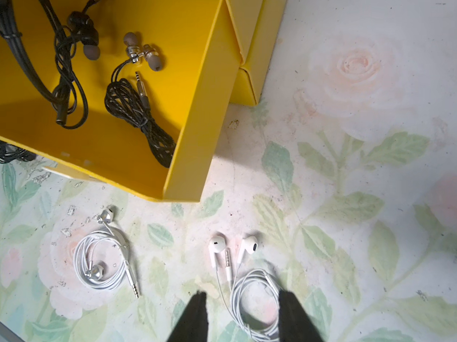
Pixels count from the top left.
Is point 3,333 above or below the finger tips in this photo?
Point 3,333 appears below the finger tips in the photo.
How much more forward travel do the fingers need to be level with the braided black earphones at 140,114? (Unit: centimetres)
Close to 12.8 centimetres.
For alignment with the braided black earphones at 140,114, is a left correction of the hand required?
yes
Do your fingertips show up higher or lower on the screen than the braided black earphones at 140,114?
In the picture, the fingertips appear lower than the braided black earphones at 140,114.
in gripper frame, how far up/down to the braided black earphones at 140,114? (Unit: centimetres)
You'd move 3.2 centimetres up.
